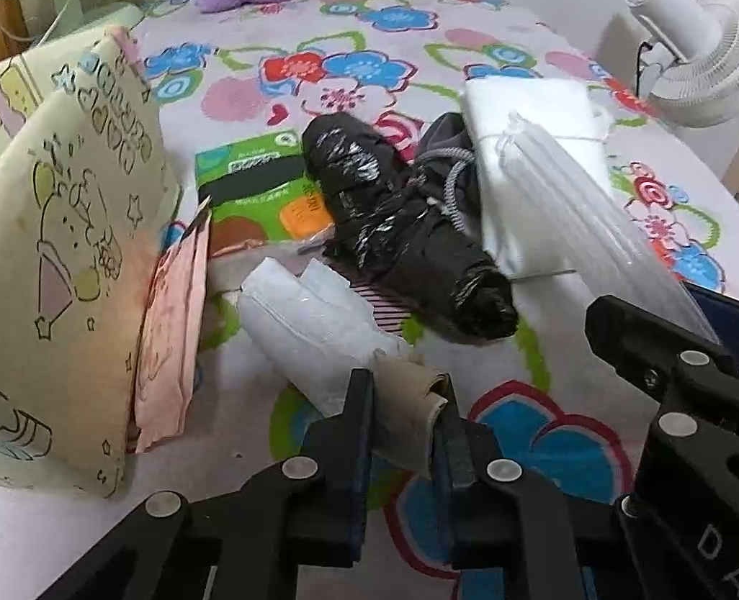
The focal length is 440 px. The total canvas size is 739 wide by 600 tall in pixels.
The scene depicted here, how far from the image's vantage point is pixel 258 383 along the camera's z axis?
0.152 metres

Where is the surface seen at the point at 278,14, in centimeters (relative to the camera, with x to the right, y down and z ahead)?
(-10.1, -29.8, 39.1)

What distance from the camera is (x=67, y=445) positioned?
0.093 meters

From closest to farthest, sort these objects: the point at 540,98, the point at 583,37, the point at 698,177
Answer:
the point at 540,98
the point at 698,177
the point at 583,37

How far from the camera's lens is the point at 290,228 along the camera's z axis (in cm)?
16.6

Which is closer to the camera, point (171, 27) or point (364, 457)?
point (364, 457)

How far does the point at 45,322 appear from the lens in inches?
3.53

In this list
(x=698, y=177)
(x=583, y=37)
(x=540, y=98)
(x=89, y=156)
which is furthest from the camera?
(x=583, y=37)

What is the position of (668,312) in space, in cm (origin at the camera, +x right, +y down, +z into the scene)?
(8.3, 0.5, 10.4)

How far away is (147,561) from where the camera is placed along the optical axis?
0.055m

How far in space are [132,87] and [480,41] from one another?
319mm

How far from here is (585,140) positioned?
6.55 inches

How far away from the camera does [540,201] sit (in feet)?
0.468

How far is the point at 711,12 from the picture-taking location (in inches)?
17.67

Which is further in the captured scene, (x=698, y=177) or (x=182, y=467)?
(x=698, y=177)

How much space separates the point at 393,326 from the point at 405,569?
3.42 inches

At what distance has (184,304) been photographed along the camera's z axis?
0.138 m

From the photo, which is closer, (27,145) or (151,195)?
(27,145)

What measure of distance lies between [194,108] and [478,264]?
233mm

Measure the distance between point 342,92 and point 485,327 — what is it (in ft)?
0.675

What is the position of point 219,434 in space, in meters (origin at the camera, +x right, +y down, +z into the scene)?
(-0.051, 0.046, 0.140)

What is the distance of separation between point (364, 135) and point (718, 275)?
194 millimetres

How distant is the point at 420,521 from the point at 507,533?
64 millimetres
